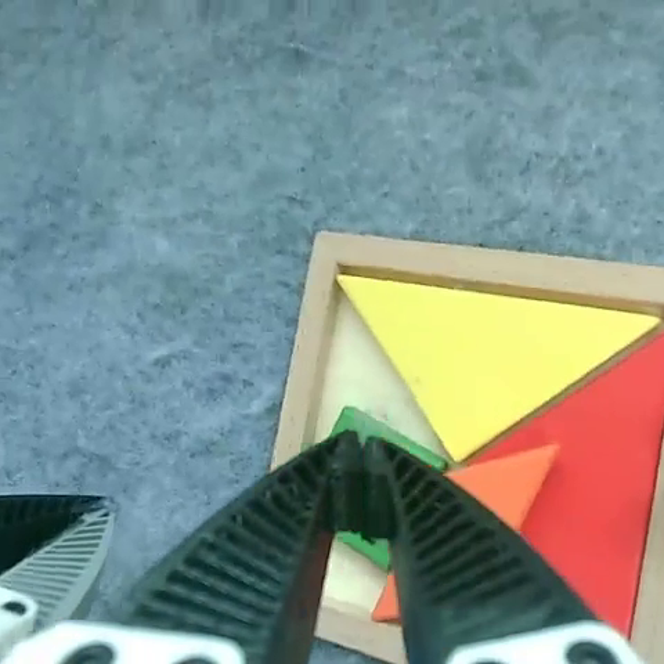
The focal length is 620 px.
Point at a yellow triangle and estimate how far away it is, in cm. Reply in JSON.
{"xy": [480, 358], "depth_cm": 17.9}
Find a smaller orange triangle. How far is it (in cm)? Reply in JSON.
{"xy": [505, 483], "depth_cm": 16.9}
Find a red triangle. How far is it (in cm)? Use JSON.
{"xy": [585, 524], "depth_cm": 16.6}
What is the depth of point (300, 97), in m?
0.217
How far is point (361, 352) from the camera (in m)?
0.197
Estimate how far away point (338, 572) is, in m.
0.191
